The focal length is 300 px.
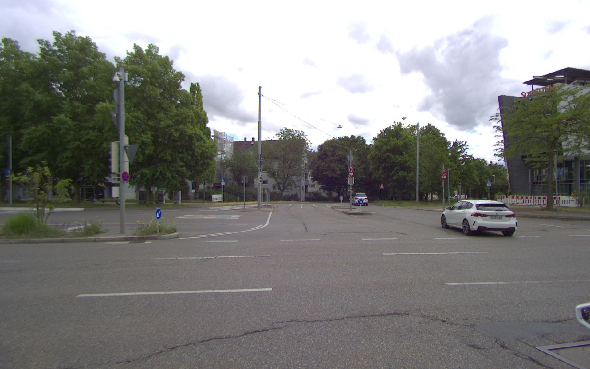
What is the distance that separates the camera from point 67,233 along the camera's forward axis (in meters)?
11.3

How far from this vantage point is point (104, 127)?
79.5 ft

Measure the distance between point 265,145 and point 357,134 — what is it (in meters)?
19.8

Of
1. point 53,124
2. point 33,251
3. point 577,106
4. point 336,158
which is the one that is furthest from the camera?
point 336,158

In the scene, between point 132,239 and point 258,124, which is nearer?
point 132,239

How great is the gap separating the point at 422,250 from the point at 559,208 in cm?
2260

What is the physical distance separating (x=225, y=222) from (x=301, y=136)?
159ft

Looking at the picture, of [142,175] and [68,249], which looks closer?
[68,249]

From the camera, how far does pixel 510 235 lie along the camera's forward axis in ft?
39.1

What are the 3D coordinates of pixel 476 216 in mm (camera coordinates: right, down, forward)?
(7040, 1120, 11904)

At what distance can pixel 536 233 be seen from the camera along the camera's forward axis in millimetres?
12347

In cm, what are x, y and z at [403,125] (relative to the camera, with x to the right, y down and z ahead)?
(2002, -1103, 5687)

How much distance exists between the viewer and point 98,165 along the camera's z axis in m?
27.0

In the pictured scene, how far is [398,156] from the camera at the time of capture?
139ft

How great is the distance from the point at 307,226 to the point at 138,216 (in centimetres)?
1110

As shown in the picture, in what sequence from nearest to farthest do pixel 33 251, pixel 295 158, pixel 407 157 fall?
pixel 33 251 → pixel 407 157 → pixel 295 158

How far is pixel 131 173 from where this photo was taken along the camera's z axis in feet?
103

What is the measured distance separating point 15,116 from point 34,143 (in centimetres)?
548

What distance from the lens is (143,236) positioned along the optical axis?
11060mm

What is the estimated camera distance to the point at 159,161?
89.0 ft

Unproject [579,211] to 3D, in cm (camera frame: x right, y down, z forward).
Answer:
(2101, 176, 2252)

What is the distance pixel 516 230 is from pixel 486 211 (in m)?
1.38

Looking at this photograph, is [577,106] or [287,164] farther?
[287,164]
